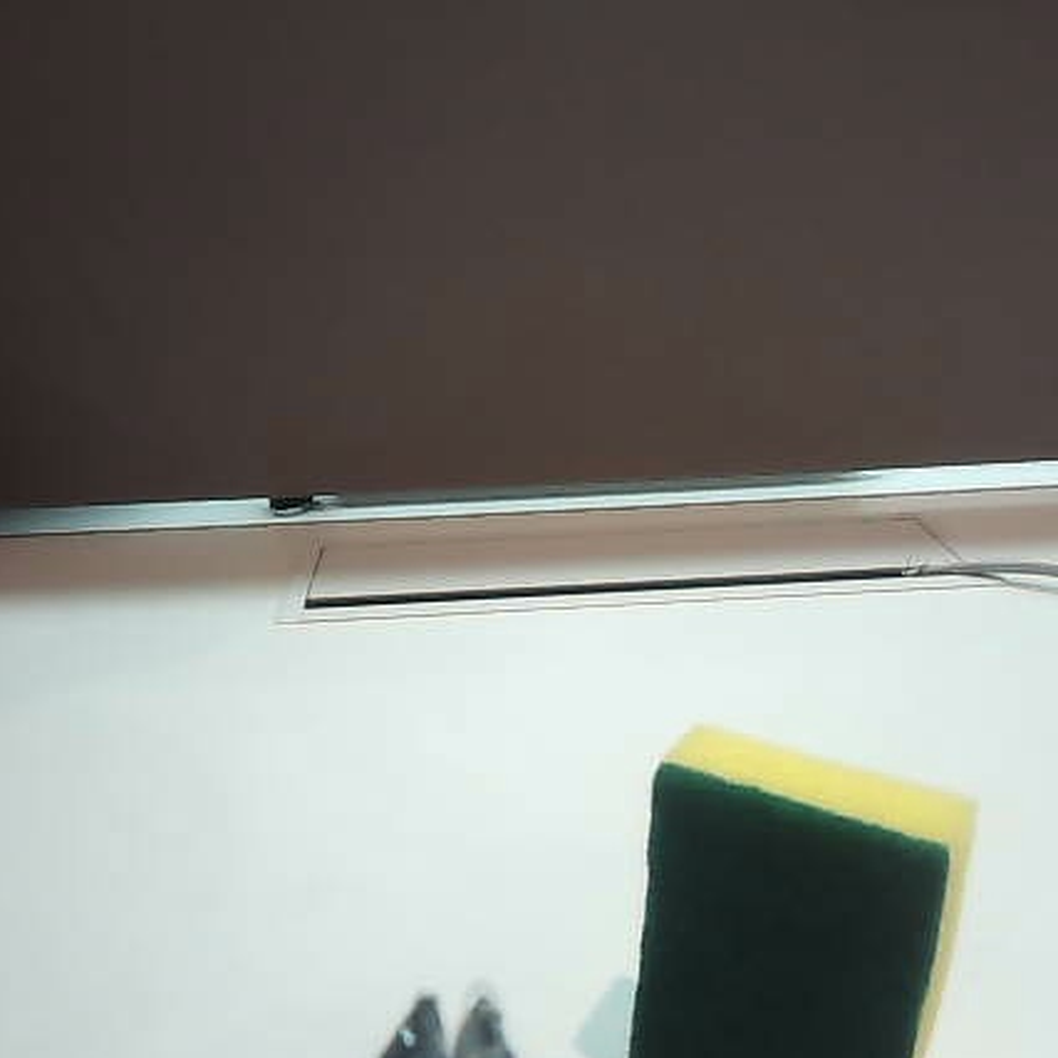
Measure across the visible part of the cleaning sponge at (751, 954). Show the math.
Actual size: about 7.1 cm
Endpoints: (645, 929), (936, 1000)
Apparent size = sqrt((936 - 645)^2 + (1000 - 929)^2) = 300 px
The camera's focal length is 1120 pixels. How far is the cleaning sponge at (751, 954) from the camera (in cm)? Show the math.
Distance from the camera = focal length * actual size / apparent size = 1120 * 7.1 / 300 = 26.5 cm
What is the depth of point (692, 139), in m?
0.652
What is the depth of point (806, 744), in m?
0.478
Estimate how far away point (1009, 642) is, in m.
0.561
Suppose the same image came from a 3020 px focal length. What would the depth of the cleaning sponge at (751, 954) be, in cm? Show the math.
Distance from the camera = focal length * actual size / apparent size = 3020 * 7.1 / 300 = 71.5 cm
